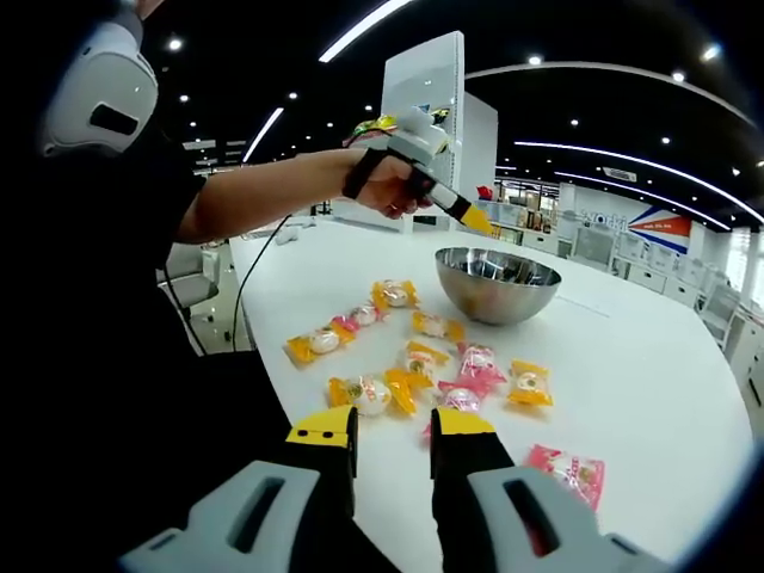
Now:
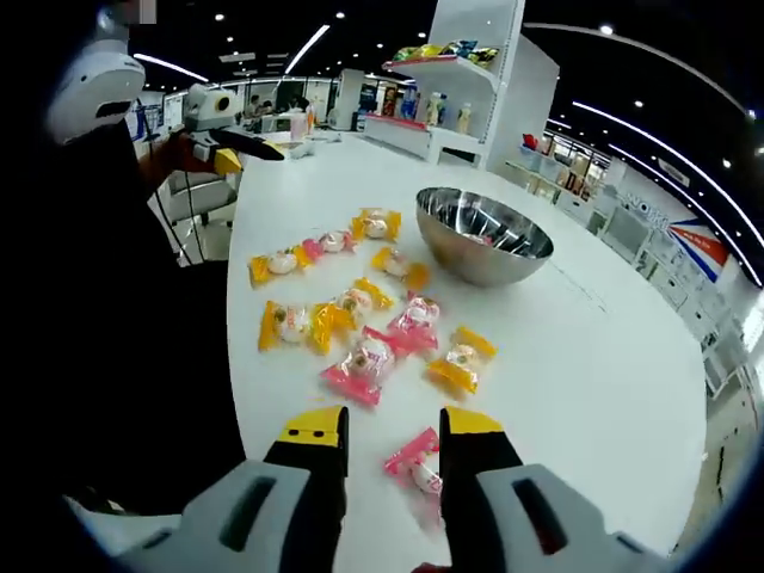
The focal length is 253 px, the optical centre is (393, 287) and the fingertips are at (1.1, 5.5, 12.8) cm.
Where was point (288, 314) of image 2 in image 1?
[363, 386]
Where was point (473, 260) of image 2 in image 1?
[504, 300]
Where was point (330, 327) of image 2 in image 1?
[408, 390]
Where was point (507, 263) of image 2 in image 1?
[531, 295]
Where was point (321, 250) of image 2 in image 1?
[357, 324]
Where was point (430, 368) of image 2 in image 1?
[509, 399]
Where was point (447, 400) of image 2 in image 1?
[532, 419]
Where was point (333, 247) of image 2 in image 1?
[367, 320]
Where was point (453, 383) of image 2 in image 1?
[531, 405]
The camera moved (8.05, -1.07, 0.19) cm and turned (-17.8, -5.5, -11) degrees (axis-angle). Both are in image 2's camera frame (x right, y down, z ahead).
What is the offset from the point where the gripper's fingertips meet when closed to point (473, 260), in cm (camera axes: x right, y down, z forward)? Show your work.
Same point in image 1: (504, 300)
Lens distortion: too large to triangulate
Estimated depth ≈ 26.3 cm
Right of the camera ≈ 8.7 cm
Down from the camera ≈ -2.9 cm
Offset = (right, down, depth) − fingertips = (8.7, -2.9, 26.3) − (1.1, 5.5, 12.8) = (7.6, -8.4, 13.5) cm
Between the fingers? no
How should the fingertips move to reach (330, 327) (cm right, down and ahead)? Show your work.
Same point in image 1: (408, 390)
Lens distortion: small
Without the rotation = (408, 390) rotated by (17.8, 5.5, 11) degrees = (419, 310)
Parallax in x = 419 − 330 = 89 px
Pixels from centre = 419 − 393 = 26 px
Depth = (focal length × move right − pixels from centre × move ahead) / parallax = (253 × 8.05 − 26 × 0.19) / 89 = (2036.65 − 4.94) / 89 = 2031.71 / 89 = 22.8 cm
Right of the camera ≈ -5.9 cm
Down from the camera ≈ 3.7 cm
Offset = (right, down, depth) − fingertips = (-5.9, 3.7, 22.8) − (1.1, 5.5, 12.8) = (-7.0, -1.8, 10.0) cm
Between the fingers? no
